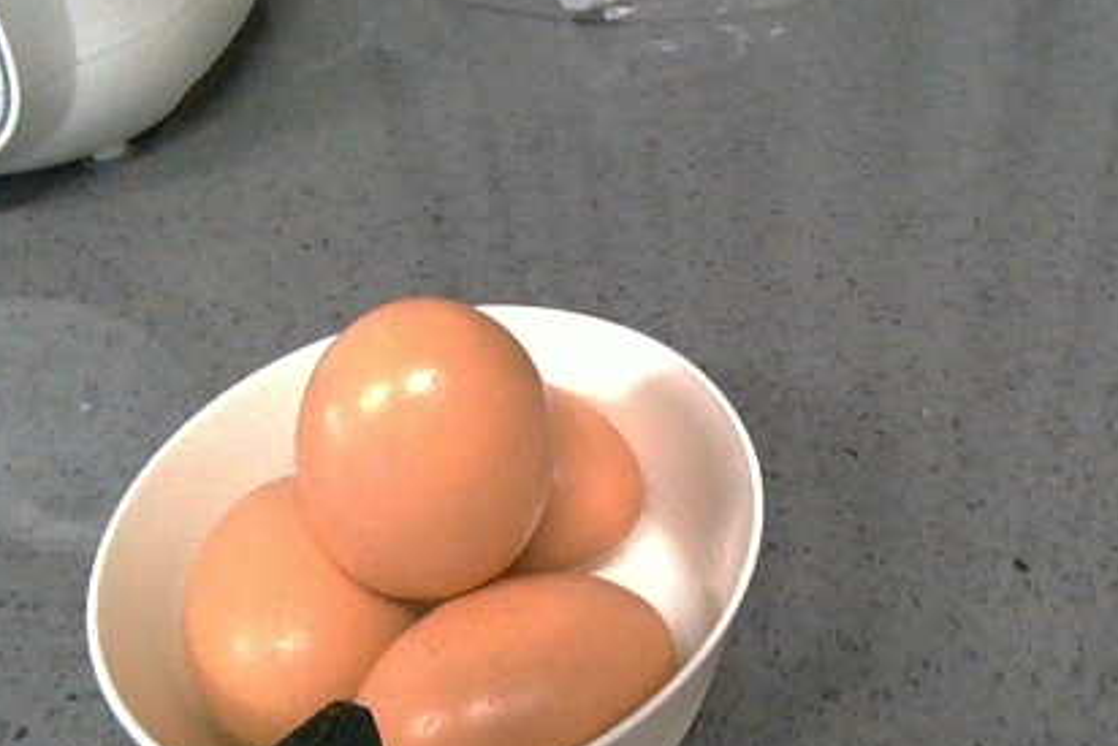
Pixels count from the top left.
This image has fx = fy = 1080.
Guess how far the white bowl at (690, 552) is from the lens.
Somewhere near 8.6 inches.

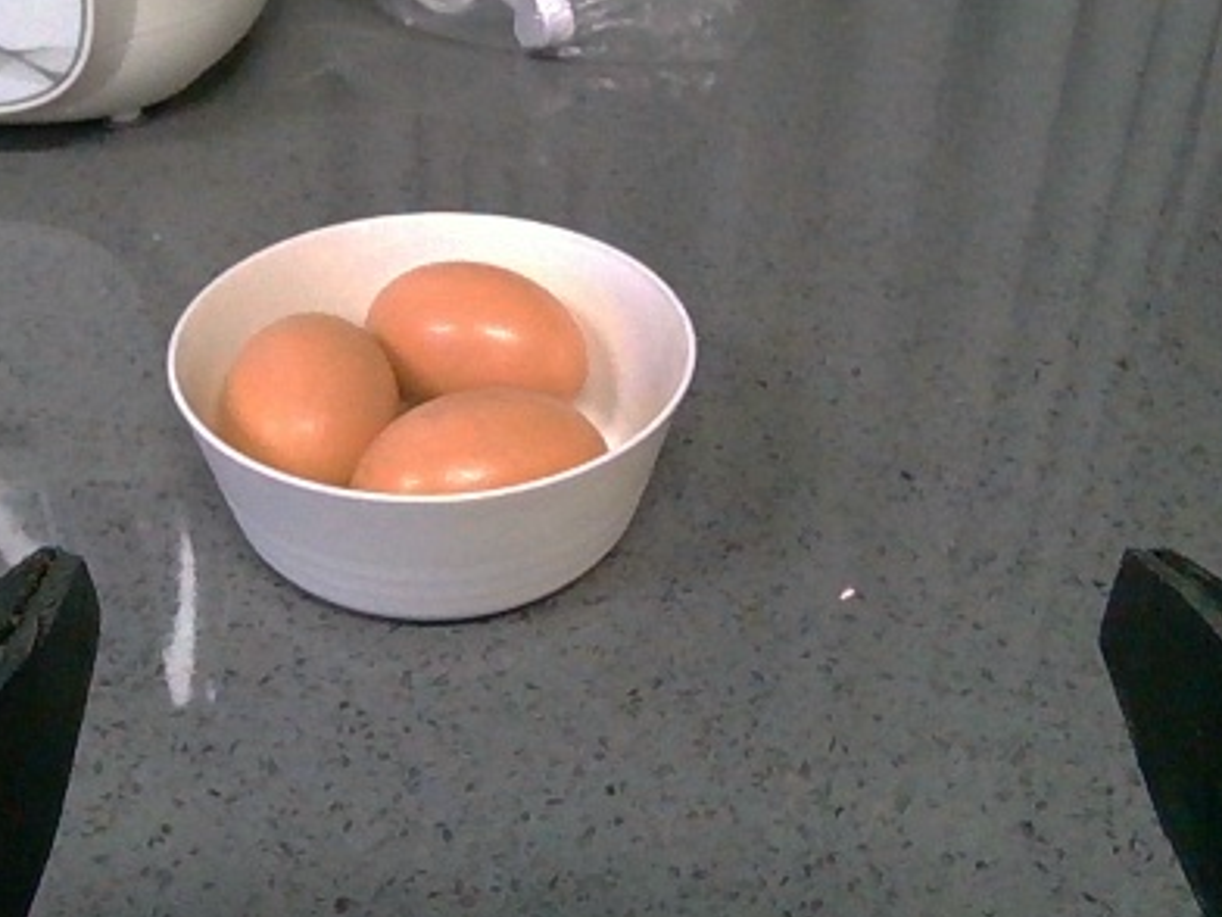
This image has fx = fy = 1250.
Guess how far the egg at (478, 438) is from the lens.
Somewhere near 9.9 inches.

